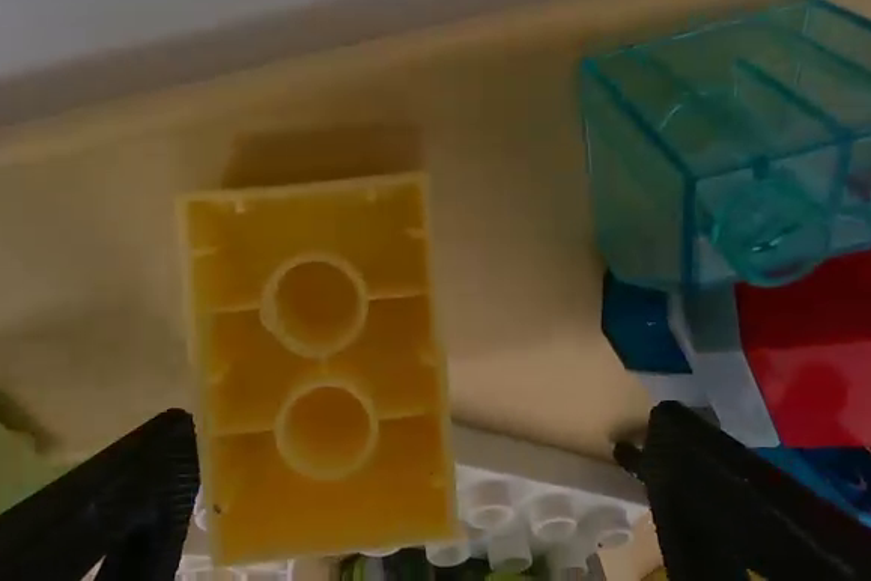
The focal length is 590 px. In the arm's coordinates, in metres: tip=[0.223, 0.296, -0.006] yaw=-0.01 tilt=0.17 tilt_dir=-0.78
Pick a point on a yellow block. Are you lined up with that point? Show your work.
Yellow block: at (321, 371)
Where the gripper would land: (423, 438)
Error right in the picture ≈ -0.014 m
Error up in the picture ≈ 0.022 m
Picture right, in the arm's axes = (cos(yaw), sin(yaw)) = (cos(-0.01), sin(-0.01)) = (1.000, -0.010)
Picture up, in the arm's axes = (-sin(yaw), cos(yaw)) = (0.010, 1.000)
Move = error right × picture right + error up × picture up = -0.014 × (1.000, -0.010) + 0.022 × (0.010, 1.000) = (-0.014, 0.022) m
Target = tip + move = (0.223, 0.296) + (-0.014, 0.022) = (0.209, 0.318) m
Distance to move = √((-0.014)² + 0.022²) = 0.026 m
Lined up (within 0.02 m)? 0.026 ≥ 0.02, so no
